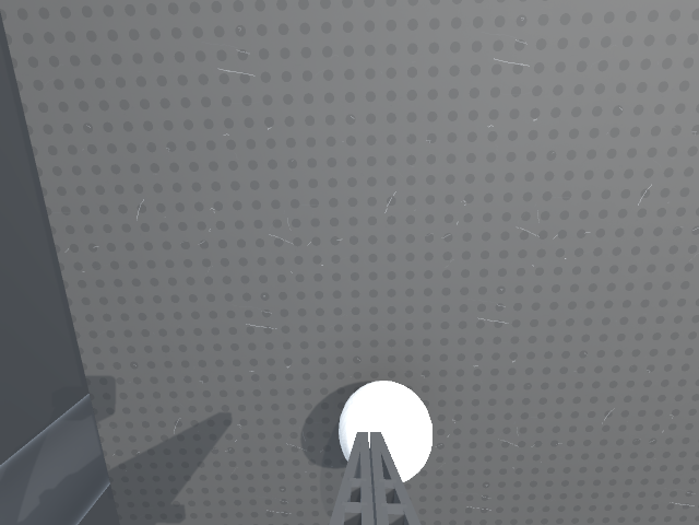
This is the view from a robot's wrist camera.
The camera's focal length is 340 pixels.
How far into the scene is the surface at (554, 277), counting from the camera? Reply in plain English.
21.6 cm.
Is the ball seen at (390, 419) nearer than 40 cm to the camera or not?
yes
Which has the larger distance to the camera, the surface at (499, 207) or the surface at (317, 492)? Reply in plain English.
Looks like the surface at (317, 492).
